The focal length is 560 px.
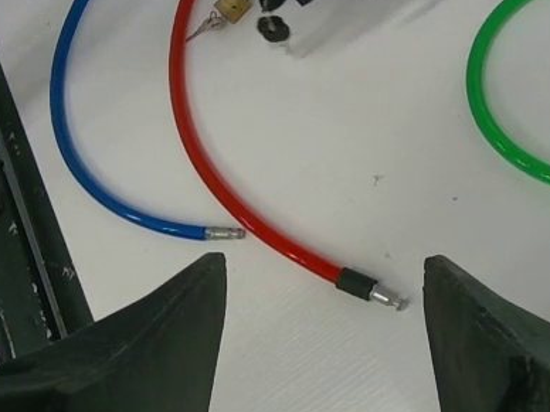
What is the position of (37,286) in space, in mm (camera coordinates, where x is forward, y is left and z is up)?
(537, 220, -75)

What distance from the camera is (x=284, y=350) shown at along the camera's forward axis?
40.3cm

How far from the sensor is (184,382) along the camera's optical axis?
0.110 metres

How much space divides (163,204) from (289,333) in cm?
17.1

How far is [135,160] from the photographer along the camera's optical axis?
53.1 cm

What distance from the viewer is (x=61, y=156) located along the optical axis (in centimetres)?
56.6

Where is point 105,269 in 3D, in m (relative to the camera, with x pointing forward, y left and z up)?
(0.504, 0.148, -0.056)

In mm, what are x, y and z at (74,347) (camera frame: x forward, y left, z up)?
(89, 31, -22)

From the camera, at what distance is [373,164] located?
1.372 feet

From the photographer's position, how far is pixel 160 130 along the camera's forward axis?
20.84 inches

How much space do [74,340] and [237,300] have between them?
34.5 centimetres

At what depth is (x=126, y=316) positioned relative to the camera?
103 millimetres

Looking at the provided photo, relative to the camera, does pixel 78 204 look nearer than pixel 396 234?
No

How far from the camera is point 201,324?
0.123 metres

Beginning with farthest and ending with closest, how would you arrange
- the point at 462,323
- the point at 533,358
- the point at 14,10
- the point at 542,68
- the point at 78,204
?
the point at 14,10 > the point at 78,204 > the point at 542,68 > the point at 462,323 > the point at 533,358

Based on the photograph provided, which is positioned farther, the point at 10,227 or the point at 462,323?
the point at 10,227

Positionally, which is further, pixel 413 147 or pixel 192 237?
pixel 192 237

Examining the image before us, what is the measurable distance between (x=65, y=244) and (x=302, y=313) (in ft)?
0.864

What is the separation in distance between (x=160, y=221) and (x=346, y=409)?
0.727 feet

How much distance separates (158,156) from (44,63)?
0.227 meters

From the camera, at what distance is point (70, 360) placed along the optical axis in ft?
0.268

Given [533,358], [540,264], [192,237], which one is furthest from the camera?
[192,237]

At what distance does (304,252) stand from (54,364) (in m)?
0.333
